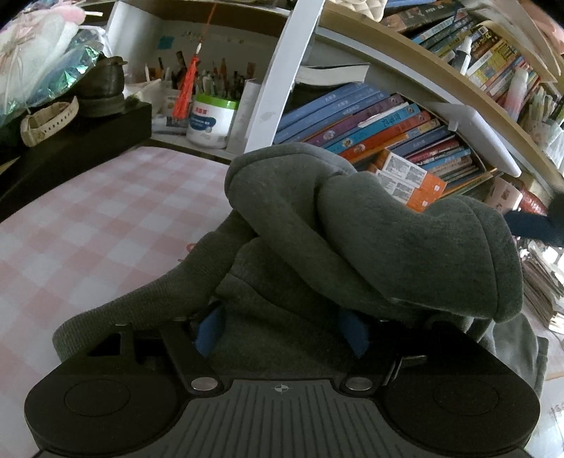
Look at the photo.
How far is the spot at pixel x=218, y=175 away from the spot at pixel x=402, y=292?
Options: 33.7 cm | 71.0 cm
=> 33.7 cm
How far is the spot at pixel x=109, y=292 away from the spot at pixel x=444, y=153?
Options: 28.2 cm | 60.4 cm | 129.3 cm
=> 60.4 cm
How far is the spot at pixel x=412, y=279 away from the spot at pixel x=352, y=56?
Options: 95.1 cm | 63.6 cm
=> 63.6 cm
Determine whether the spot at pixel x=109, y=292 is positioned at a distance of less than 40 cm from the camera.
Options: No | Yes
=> Yes
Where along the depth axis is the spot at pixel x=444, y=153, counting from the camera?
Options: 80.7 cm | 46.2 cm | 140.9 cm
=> 46.2 cm
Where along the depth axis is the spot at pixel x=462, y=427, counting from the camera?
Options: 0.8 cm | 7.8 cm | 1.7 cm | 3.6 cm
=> 3.6 cm
